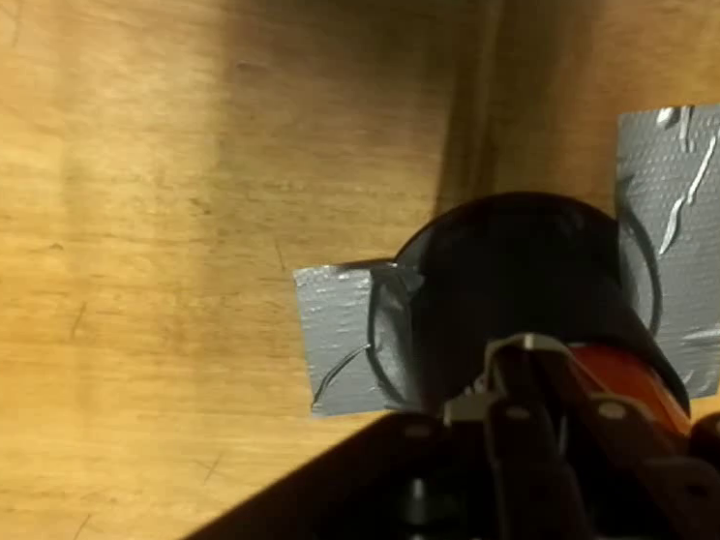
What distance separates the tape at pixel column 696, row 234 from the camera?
approximately 9.8 inches
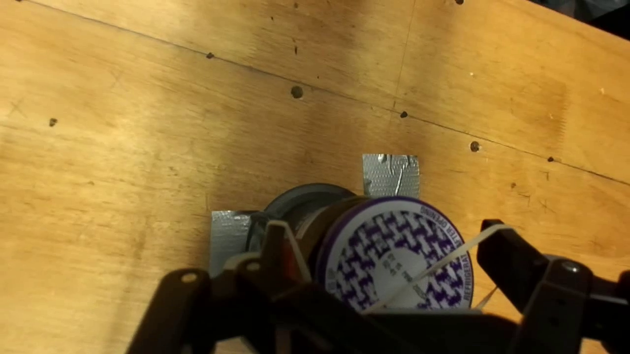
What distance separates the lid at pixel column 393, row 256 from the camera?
approximately 5.4 inches
